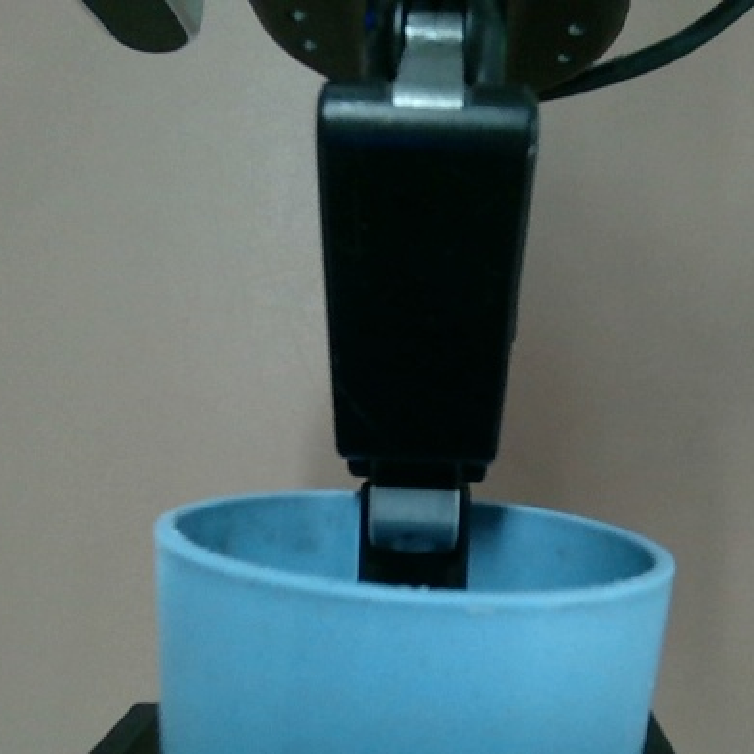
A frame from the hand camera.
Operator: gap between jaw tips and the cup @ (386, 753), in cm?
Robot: 6.2
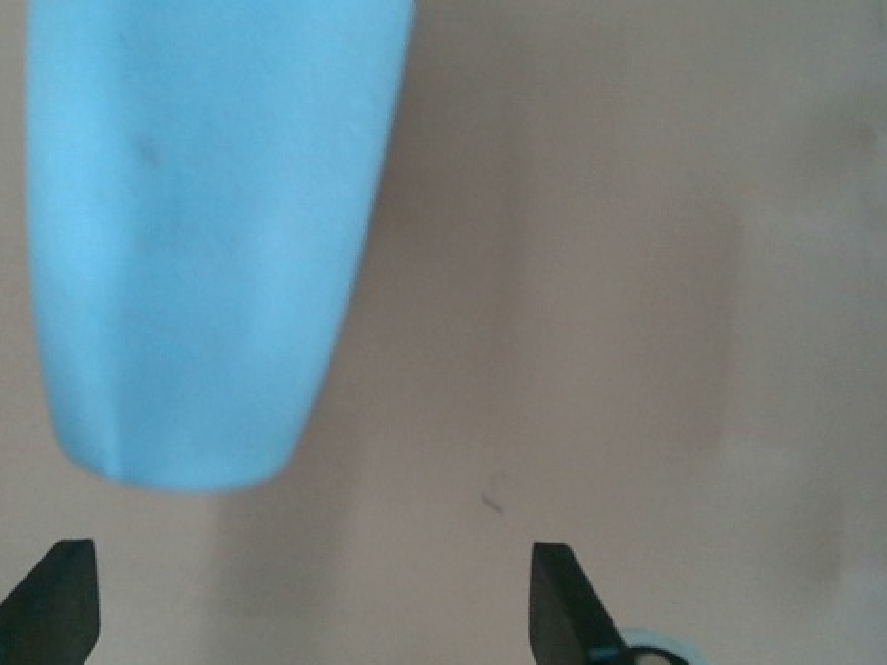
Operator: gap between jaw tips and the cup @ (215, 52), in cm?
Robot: 14.6
